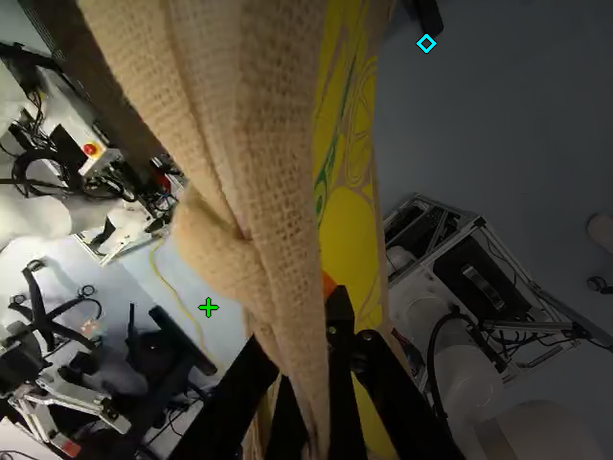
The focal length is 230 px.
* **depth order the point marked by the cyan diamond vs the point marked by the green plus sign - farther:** The point marked by the green plus sign.
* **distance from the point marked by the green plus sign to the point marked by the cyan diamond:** 171 centimetres.
